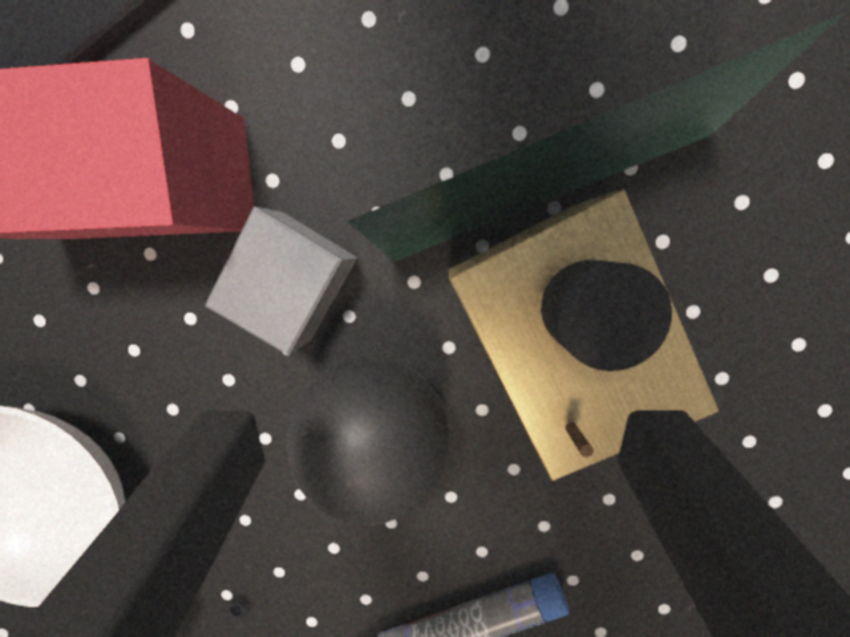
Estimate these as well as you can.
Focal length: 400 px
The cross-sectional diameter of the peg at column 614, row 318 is 32 mm.
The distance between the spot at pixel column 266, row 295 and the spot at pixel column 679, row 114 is 164 mm.
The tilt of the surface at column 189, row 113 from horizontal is 90°.
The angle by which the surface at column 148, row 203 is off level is 0°.
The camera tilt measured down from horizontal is 79°.
